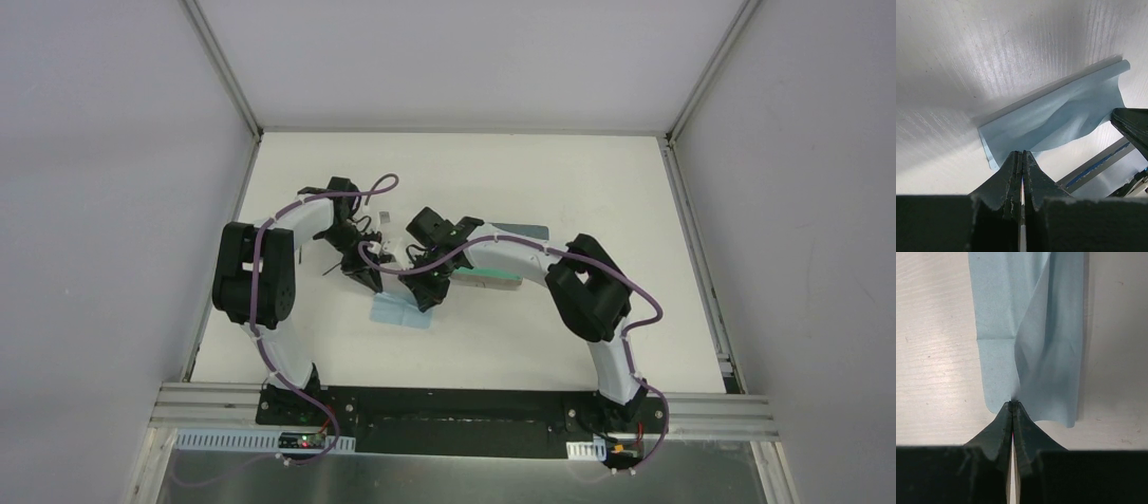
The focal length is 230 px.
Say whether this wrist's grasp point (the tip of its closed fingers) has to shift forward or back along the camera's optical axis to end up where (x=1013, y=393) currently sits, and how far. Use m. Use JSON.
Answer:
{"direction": "forward", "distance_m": 0.023}

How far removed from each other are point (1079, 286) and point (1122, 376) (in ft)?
0.205

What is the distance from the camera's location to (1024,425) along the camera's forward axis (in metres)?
0.101

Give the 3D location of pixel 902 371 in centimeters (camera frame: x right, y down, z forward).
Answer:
(-10.9, -0.5, 20.3)

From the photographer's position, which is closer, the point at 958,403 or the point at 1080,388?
the point at 1080,388

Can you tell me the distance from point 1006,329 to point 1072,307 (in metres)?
0.047

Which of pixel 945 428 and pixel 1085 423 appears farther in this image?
pixel 945 428

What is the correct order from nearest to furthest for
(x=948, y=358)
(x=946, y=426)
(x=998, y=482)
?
(x=998, y=482) → (x=948, y=358) → (x=946, y=426)

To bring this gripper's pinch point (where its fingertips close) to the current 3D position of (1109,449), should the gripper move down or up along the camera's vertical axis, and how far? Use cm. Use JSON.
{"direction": "down", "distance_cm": 3.3}

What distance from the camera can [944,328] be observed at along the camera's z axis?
0.175 metres

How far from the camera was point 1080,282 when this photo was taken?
5.35 inches

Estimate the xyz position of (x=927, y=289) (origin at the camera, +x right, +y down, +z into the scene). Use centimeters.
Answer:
(-7.1, -6.7, 16.8)

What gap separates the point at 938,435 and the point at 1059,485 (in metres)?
0.210

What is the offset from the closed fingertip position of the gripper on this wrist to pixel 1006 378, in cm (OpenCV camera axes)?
(-0.7, -1.9, 2.4)

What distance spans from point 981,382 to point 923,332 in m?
0.063

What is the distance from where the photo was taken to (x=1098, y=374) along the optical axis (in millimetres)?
152

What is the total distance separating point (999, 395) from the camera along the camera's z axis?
0.590ft

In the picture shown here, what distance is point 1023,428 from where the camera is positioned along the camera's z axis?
0.096 metres

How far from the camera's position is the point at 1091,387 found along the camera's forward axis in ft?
0.512

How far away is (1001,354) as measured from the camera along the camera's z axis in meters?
0.168

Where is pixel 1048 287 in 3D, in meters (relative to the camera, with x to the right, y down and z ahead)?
(0.016, -0.056, 0.141)

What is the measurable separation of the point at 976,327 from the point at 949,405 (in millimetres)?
76

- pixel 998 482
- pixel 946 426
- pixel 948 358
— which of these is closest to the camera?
pixel 998 482

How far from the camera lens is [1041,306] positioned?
145 millimetres

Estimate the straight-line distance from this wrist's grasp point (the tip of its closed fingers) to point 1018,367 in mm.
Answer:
30

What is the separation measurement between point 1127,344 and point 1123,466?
12.5cm
